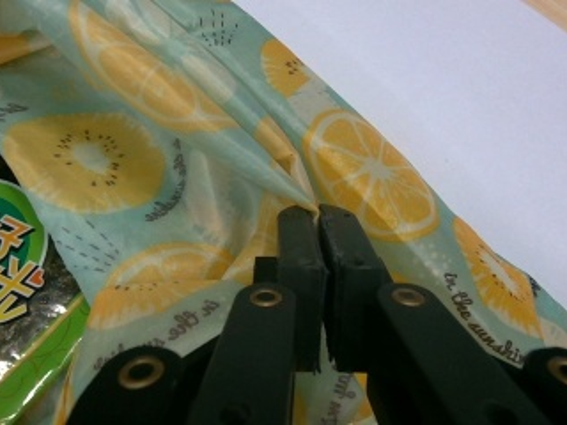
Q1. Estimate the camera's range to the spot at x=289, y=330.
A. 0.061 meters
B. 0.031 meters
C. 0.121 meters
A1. A

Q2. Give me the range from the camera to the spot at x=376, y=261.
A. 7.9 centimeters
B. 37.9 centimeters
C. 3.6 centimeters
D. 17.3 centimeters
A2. A

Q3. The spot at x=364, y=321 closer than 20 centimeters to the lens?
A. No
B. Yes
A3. B

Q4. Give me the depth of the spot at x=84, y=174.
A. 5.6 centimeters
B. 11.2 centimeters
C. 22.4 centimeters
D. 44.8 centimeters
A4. B

